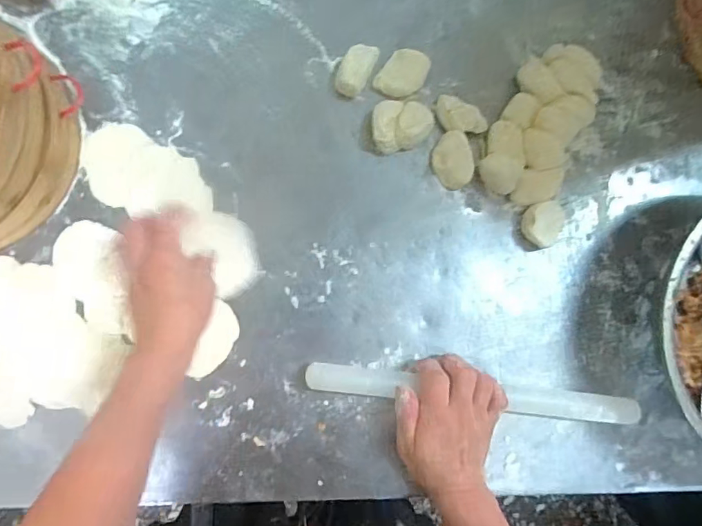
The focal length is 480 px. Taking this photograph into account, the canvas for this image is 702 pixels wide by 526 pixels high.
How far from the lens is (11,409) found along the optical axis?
17.46 inches

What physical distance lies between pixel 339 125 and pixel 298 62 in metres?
0.075

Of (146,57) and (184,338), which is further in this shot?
(146,57)

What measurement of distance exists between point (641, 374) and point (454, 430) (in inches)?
8.33

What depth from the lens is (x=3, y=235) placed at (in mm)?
413

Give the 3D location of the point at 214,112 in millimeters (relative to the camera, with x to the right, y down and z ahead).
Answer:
(-136, -149, 469)

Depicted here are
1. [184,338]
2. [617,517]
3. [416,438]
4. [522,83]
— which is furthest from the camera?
[617,517]

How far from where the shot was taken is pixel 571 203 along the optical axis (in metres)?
0.505

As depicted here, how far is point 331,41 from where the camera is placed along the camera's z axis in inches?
18.88

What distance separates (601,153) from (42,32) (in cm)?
56.3

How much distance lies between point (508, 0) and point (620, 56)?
130mm

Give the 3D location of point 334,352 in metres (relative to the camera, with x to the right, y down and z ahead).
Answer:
(-0.018, 0.089, 0.479)

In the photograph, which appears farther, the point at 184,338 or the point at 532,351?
the point at 532,351

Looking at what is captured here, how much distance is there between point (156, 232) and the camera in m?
0.393

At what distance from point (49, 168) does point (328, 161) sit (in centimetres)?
25.2

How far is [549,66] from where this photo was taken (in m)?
0.486

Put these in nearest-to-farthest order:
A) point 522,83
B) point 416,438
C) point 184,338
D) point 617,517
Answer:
point 184,338, point 416,438, point 522,83, point 617,517

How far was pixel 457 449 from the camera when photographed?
437mm

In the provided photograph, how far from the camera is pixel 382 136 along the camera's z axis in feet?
1.512

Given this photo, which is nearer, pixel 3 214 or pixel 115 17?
pixel 3 214

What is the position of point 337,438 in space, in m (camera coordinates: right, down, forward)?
(-0.014, 0.174, 0.478)

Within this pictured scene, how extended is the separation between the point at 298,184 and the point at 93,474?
0.984 feet

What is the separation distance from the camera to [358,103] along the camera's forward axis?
0.480 m
